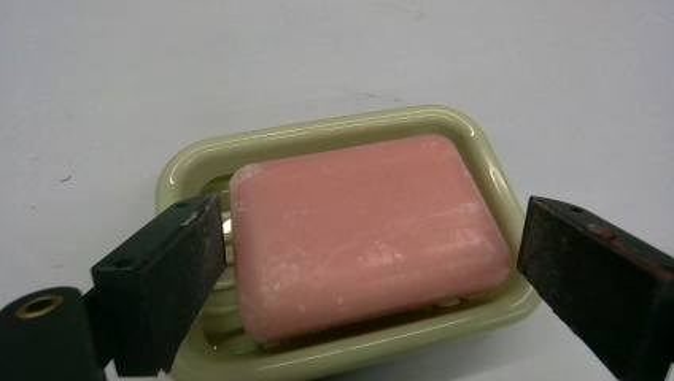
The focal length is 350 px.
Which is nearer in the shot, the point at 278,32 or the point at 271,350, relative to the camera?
the point at 271,350

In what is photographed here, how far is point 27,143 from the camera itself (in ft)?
0.53

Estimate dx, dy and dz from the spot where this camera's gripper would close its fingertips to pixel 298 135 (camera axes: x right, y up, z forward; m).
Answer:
(-0.024, 0.028, 0.015)

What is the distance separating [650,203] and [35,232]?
0.884 ft

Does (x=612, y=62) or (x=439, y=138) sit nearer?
(x=439, y=138)

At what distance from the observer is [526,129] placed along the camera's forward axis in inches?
6.86

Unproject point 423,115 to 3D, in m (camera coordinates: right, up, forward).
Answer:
(0.034, 0.029, 0.134)

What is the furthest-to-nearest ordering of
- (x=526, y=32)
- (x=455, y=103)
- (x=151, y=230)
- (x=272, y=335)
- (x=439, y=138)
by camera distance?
(x=526, y=32)
(x=455, y=103)
(x=439, y=138)
(x=272, y=335)
(x=151, y=230)

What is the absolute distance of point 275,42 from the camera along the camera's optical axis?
19.6cm

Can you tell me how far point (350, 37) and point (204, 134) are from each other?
10.0cm

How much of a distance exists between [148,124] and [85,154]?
0.03 metres

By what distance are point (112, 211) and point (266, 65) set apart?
105 millimetres

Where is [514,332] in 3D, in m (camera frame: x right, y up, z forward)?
(0.067, -0.054, 0.130)

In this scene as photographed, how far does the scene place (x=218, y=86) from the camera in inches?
7.07

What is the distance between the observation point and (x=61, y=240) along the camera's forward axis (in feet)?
0.46

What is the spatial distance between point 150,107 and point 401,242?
0.15m

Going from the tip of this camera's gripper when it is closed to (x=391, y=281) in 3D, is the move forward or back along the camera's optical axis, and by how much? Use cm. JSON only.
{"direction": "back", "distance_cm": 1.8}

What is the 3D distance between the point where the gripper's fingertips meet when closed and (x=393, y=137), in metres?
0.04

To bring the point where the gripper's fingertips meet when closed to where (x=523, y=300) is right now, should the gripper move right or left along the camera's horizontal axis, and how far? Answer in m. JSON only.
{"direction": "right", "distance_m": 0.047}

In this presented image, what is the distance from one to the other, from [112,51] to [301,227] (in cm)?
16.9

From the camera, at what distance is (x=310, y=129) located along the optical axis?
0.424 feet

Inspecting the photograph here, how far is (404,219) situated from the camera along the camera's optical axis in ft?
0.33

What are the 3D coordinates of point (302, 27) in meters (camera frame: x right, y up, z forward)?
(-0.020, 0.096, 0.202)

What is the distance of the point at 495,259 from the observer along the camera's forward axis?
9.9 centimetres

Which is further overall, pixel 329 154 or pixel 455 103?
pixel 455 103

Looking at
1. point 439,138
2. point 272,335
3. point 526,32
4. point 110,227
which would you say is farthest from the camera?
point 526,32

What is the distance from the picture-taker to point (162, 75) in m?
0.18
